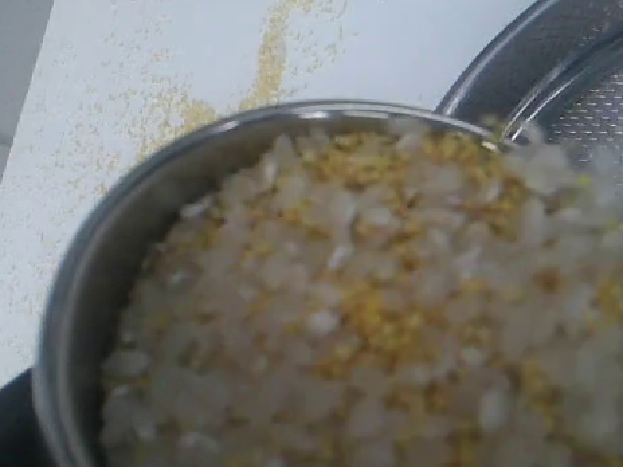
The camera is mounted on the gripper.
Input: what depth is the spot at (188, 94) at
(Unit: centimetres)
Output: 38.9 centimetres
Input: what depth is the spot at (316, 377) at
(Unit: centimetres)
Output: 8.3 centimetres
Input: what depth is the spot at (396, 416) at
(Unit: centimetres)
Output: 7.9 centimetres
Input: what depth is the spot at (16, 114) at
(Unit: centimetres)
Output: 94.3 centimetres
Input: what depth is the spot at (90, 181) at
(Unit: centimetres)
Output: 44.0 centimetres
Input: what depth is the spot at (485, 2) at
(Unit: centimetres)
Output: 27.3 centimetres
